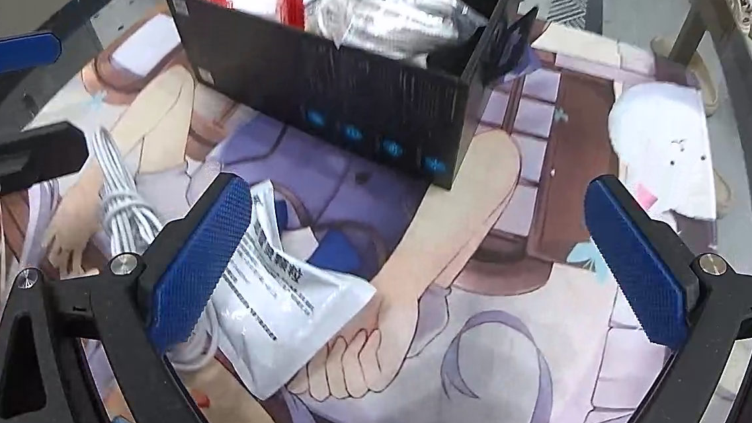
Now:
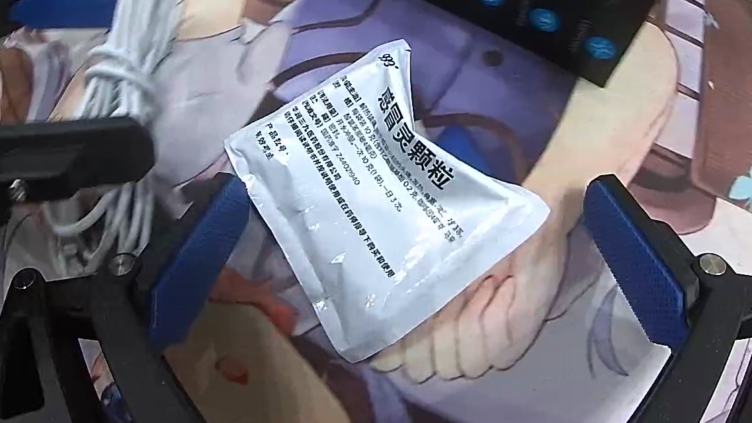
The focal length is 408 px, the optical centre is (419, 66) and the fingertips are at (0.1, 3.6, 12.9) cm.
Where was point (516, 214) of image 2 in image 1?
[346, 295]
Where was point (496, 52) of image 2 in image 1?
[365, 173]
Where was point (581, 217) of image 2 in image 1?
[427, 287]
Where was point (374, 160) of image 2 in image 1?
[256, 267]
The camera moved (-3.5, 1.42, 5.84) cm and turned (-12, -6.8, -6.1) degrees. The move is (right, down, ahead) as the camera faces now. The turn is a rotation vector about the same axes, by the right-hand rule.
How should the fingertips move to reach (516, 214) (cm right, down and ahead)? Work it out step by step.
Same point in image 1: (346, 295)
Lens distortion: too large to triangulate
Depth by eye: about 10.3 cm
Right of the camera: about 2.6 cm
Down from the camera: about 4.0 cm
Offset = (right, down, depth) - fingertips = (2.6, 4.0, 10.3) - (0.1, 3.6, 12.9) = (2.5, 0.4, -2.6) cm
Between the fingers? maybe
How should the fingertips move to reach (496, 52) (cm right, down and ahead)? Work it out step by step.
Same point in image 1: (365, 173)
Lens distortion: small
Corrected for the turn = (365, 173) rotated by (12, 6.8, 6.1) degrees = (409, 81)
Shift in x = 409 - 496 = -87 px
Pixels from centre = 409 - 419 = -10 px
Depth = (focal length * move right - pixels from centre * move ahead) / shift = (408 * (-3.5) - (-10) * 5.84) / (-87) = (-1428 - (-58.4)) / (-87) = -1369.6 / (-87) = 15.7 cm
Right of the camera = (x - centre x) * depth / focal length = (496 - 419) * 15.7 / 408 = 3.0 cm
Down from the camera = (y - centre y) * depth / focal length = (52 - 66) * 15.7 / 408 = -0.5 cm
Offset = (right, down, depth) - fingertips = (3.0, -0.5, 15.7) - (0.1, 3.6, 12.9) = (2.9, -4.1, 2.8) cm
Between the fingers? no
